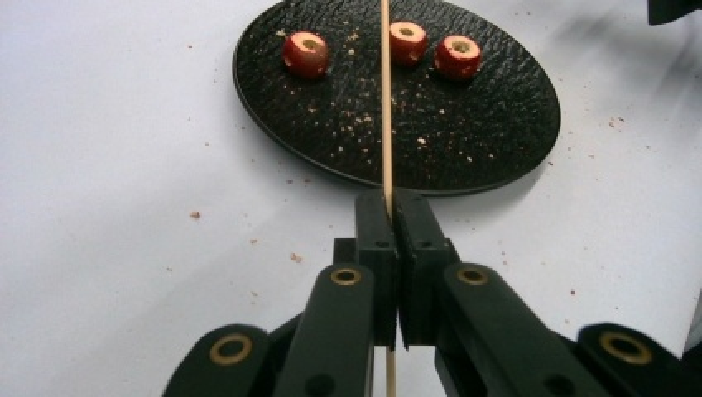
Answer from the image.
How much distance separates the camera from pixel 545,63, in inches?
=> 11.8 inches
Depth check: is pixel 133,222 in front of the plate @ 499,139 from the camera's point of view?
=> Yes
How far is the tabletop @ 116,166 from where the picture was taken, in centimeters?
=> 18.8 centimeters
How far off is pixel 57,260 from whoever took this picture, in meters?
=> 0.155 meters
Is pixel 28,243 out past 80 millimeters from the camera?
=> Yes
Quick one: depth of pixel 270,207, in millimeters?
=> 184 millimeters
